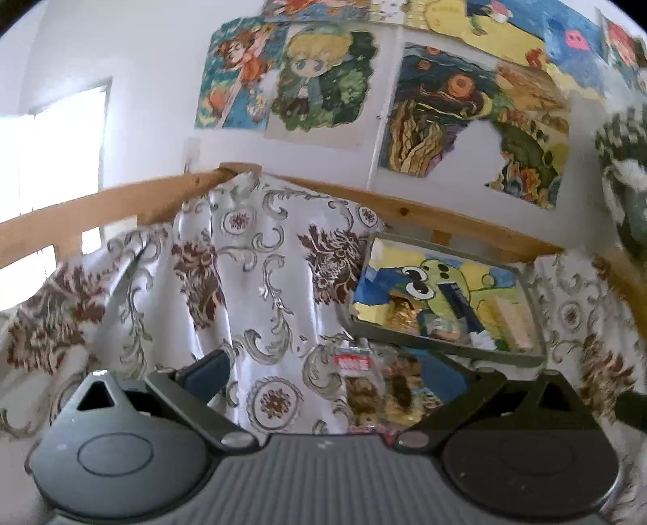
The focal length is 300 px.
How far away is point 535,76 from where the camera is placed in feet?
1.700

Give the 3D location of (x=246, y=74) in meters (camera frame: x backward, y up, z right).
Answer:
(-0.672, 0.579, -0.224)

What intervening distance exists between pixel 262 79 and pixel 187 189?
402 mm

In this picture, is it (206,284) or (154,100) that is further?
(154,100)

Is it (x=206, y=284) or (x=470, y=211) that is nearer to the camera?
(x=206, y=284)

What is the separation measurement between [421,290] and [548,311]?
286 millimetres

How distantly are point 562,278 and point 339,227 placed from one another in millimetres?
520

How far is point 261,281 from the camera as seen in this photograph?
43.6cm

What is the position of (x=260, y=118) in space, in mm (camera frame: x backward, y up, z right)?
(-715, 442, -181)

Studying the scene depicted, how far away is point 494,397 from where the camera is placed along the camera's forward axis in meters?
0.074

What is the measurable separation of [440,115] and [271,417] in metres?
0.743

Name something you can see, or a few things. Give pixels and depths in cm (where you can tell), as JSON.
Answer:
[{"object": "patterned cloth", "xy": [242, 282], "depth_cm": 42.6}, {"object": "red-labelled clear packet", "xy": [356, 377]}]

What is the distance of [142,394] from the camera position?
7.5 centimetres

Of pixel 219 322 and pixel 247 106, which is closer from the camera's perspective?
pixel 219 322

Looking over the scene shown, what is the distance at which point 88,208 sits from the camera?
31.1 cm

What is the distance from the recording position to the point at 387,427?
32.0 centimetres

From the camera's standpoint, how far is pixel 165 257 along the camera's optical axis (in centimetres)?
35.1

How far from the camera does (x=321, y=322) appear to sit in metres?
0.437
